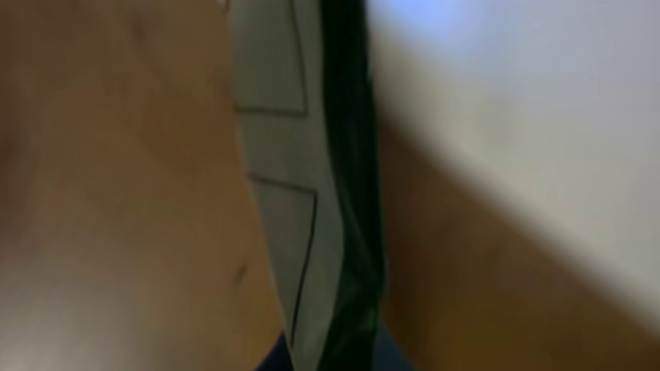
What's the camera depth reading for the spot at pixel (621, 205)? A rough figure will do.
Roughly 0.38 meters

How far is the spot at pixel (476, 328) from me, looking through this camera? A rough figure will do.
Roughly 0.44 meters

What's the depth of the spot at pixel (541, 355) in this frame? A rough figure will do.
Roughly 0.47 meters

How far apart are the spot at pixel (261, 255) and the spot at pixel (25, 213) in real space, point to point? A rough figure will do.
Roughly 0.21 meters

